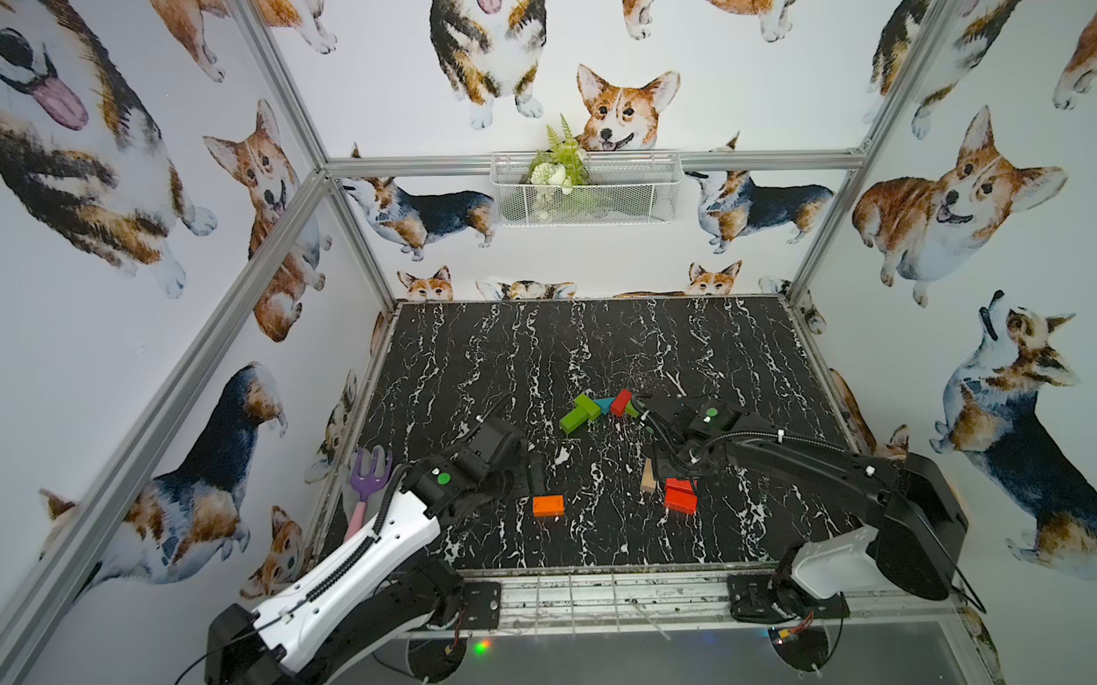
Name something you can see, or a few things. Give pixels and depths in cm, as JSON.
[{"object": "upper green block", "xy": [588, 406], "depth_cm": 99.0}, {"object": "orange block", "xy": [544, 506], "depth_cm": 85.1}, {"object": "teal triangle block", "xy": [604, 404], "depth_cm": 99.1}]
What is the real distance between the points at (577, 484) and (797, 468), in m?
0.495
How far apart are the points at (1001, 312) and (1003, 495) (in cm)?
29.2
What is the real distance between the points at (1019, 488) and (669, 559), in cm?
55.9
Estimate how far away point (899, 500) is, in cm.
43.1
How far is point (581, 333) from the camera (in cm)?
116.5
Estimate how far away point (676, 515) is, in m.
0.854
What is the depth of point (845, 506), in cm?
47.9
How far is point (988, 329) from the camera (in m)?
0.708
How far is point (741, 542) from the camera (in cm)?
82.5
